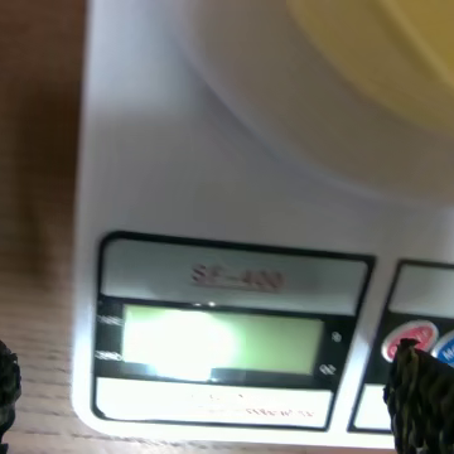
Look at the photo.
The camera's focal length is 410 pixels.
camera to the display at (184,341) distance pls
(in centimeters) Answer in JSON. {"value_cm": 10.6}
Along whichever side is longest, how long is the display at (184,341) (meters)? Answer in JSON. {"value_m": 0.051}
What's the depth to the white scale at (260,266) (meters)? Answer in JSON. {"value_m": 0.100}
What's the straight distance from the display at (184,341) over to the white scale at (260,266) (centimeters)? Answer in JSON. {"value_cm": 2.8}
